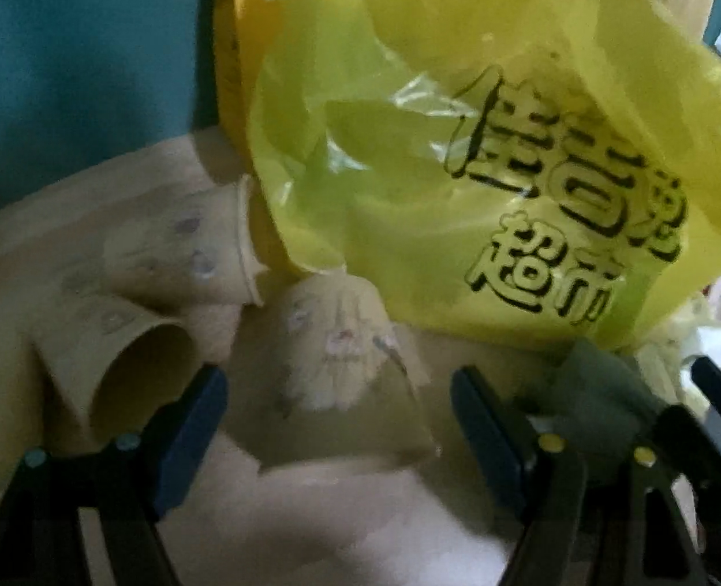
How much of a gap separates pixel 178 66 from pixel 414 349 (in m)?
0.28

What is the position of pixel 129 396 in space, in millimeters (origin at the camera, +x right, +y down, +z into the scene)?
(-118, 55, 150)

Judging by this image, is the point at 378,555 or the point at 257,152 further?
the point at 257,152

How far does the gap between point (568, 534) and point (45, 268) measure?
1.007 feet

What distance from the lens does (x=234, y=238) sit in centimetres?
15.0

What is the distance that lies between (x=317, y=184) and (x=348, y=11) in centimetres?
8.9

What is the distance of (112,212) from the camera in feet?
0.72

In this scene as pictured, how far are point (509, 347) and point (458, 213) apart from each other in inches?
3.68

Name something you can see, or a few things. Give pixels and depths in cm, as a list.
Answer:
- paper cup (339, 369): 12.3 cm
- table (339, 553): 13.4 cm

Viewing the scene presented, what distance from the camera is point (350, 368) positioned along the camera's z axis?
124 millimetres

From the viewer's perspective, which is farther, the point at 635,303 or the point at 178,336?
the point at 635,303

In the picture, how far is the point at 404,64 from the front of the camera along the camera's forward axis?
130 mm

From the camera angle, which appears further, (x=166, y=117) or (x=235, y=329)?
(x=166, y=117)

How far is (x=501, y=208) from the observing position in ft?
0.55

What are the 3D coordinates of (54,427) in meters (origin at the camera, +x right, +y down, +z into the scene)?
(-0.167, 0.078, 0.131)

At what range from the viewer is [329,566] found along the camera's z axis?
0.425 ft

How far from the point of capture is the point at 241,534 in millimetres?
131

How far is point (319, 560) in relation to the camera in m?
0.13
